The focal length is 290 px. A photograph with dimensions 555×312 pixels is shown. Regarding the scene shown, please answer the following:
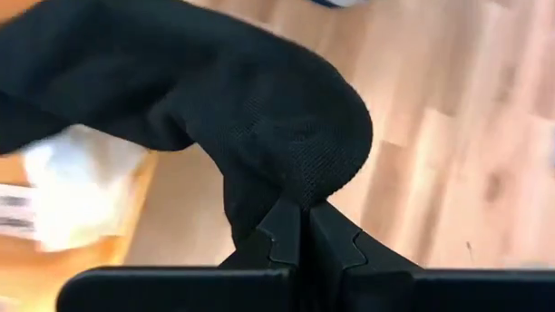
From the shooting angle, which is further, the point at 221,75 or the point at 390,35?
the point at 390,35

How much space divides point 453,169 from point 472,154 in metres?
0.029

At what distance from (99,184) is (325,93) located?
0.524 feet

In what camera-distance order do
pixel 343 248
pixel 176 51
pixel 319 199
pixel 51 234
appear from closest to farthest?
pixel 343 248 < pixel 319 199 < pixel 176 51 < pixel 51 234

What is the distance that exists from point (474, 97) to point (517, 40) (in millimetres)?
93

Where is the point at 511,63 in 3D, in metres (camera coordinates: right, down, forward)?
(0.266, -0.106, 0.334)

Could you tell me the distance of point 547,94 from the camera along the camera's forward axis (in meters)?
0.346

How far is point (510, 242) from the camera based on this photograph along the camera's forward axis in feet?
1.067

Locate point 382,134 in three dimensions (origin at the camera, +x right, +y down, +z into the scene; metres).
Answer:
(0.102, -0.021, 0.288)

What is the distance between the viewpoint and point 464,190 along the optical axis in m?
0.312

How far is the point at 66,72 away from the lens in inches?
6.30

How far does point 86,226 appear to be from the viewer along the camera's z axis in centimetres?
19.2

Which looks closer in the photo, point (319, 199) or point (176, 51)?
point (319, 199)

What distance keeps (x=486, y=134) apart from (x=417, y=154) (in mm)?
93

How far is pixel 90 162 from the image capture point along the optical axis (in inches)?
7.36

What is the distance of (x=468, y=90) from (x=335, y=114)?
0.916ft

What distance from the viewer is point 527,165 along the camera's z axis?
0.335 meters

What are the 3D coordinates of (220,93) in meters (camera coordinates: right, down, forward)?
(-0.027, -0.029, 0.138)

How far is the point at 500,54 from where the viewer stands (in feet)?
1.082

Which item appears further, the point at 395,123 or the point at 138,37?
the point at 395,123

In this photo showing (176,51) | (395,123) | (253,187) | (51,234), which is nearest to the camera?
(253,187)

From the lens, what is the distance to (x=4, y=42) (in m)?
0.152

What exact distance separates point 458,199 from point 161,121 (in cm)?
30.2
